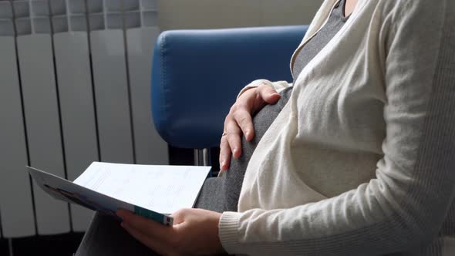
I want to know how far the blue chair is from the camera.
A. 0.4 metres B. 1.8 metres C. 0.6 metres D. 1.1 metres
Answer: B
